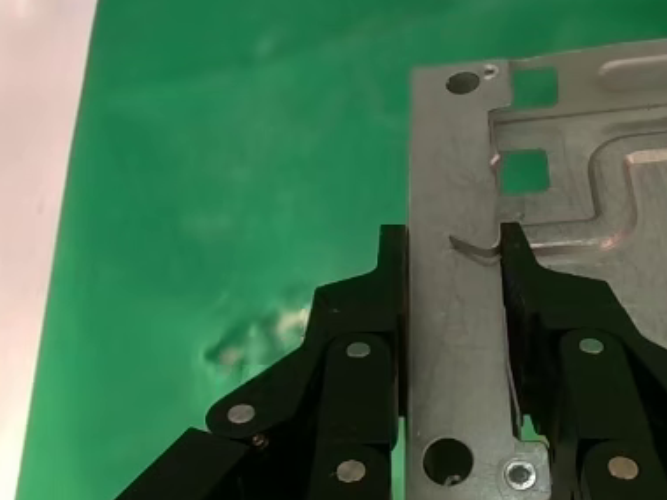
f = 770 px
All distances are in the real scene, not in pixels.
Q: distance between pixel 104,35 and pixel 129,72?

2.8 centimetres

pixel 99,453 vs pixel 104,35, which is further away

Pixel 104,35

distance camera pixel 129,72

31.8 centimetres

